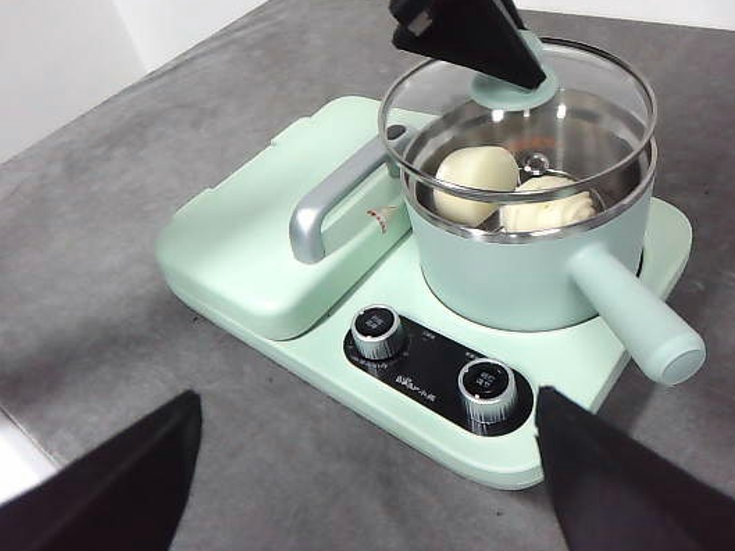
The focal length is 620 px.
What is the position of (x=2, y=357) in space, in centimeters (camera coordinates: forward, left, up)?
(56.7, 32.8, -7.4)

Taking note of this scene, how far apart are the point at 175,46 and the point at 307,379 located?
4.027 feet

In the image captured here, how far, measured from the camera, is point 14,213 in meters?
0.738

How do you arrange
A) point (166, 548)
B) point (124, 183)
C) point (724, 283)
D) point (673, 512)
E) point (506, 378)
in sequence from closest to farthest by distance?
point (673, 512), point (166, 548), point (506, 378), point (724, 283), point (124, 183)

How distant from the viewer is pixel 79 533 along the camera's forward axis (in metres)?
0.081

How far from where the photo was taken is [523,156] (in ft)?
1.377

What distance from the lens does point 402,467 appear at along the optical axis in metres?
0.415

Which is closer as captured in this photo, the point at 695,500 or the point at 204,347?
the point at 695,500

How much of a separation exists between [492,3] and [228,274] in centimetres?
24.9

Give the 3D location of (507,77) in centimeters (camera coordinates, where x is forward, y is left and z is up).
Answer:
(38.9, -8.8, 12.4)

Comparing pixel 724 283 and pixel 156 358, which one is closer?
pixel 724 283

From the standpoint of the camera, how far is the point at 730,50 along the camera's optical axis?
673mm

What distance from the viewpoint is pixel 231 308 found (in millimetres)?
443

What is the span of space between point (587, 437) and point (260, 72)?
854 mm

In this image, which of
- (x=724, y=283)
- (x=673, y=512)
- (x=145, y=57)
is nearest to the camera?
(x=673, y=512)

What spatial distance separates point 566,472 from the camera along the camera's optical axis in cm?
10.5

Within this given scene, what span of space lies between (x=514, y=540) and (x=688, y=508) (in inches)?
12.59

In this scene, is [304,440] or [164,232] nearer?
[304,440]

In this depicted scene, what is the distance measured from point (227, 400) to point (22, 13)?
124.1 cm

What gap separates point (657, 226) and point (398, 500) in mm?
261

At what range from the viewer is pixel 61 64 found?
1431mm

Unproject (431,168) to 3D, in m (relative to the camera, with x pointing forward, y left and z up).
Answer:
(0.425, -0.044, 0.073)

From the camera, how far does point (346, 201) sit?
0.450m
